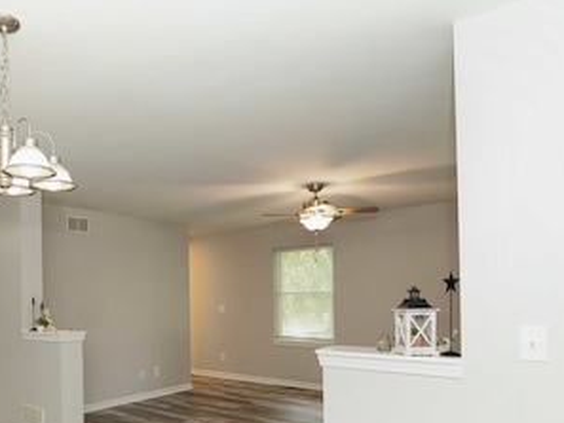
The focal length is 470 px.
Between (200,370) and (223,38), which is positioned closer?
(223,38)

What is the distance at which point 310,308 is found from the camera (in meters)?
7.29

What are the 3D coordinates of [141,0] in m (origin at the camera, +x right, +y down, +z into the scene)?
(-0.56, -0.78, 1.92)

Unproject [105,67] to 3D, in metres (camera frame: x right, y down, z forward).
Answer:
(-0.89, -0.68, 2.38)

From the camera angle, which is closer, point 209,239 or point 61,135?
point 61,135

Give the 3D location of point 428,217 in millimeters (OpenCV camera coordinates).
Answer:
(1863, 156, 6582)

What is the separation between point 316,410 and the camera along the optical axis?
556cm

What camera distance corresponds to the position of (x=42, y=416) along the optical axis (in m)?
3.72

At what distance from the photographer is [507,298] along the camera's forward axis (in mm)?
1994

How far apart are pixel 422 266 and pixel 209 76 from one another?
4.73 meters

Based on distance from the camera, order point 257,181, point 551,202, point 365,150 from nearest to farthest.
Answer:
point 551,202, point 365,150, point 257,181

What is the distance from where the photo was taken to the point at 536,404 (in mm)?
1861

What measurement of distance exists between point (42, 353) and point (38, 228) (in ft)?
4.08

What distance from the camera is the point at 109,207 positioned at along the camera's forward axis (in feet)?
19.1

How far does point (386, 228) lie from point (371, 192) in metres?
1.26

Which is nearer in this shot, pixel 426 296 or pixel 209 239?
pixel 426 296

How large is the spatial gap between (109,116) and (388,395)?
2291mm

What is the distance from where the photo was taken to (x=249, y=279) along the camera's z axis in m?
7.76

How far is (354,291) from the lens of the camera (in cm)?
691

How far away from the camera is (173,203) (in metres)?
5.68

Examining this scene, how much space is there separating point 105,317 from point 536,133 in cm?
536

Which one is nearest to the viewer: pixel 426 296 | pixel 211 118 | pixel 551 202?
pixel 551 202

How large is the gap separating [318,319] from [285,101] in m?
4.87
